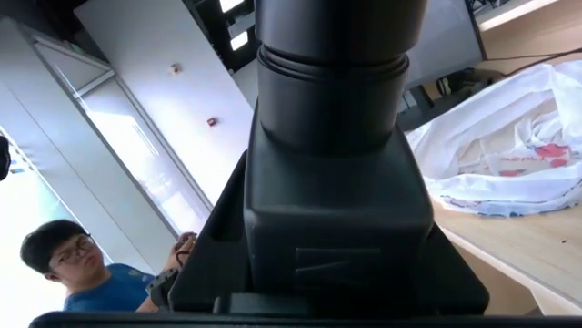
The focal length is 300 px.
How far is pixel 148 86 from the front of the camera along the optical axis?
9.879ft

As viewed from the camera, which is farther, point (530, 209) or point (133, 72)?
point (133, 72)

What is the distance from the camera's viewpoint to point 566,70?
1.396ft

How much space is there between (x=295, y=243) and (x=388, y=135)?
0.114 feet

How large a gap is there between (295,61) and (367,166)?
0.03 meters

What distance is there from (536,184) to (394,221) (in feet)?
1.23

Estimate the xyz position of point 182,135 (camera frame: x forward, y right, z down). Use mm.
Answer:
(3137, -1145, -279)

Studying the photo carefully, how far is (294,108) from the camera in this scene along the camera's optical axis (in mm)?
65

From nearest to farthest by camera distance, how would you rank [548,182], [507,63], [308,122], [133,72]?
[308,122] < [548,182] < [507,63] < [133,72]

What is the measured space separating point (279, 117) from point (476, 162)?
0.54 metres

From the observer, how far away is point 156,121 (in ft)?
10.10

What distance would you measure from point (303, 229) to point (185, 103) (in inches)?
129.38

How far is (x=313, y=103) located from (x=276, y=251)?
1.26 inches

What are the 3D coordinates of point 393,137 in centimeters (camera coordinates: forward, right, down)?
(7.5, 2.6, -0.6)

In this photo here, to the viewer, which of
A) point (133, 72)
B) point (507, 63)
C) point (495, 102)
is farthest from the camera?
point (133, 72)

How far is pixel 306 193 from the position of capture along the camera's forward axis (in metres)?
0.06

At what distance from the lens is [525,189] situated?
0.34m

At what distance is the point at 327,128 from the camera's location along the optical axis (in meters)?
0.07

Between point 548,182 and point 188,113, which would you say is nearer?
point 548,182

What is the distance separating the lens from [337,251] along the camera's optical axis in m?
0.06

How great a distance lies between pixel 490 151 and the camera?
0.51 meters

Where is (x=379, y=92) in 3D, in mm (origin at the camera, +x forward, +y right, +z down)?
(63, 19, -15)
